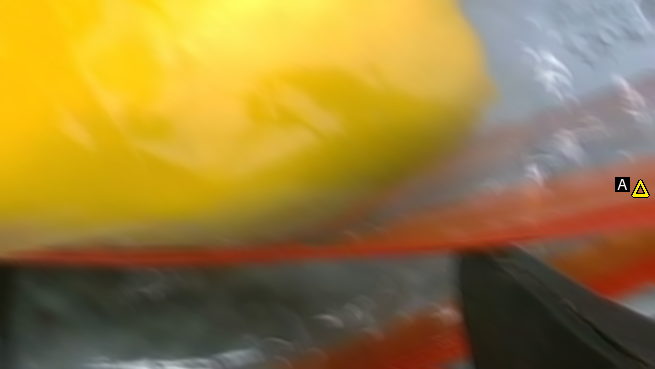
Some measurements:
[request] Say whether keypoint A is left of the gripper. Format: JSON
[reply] {"answer": false}
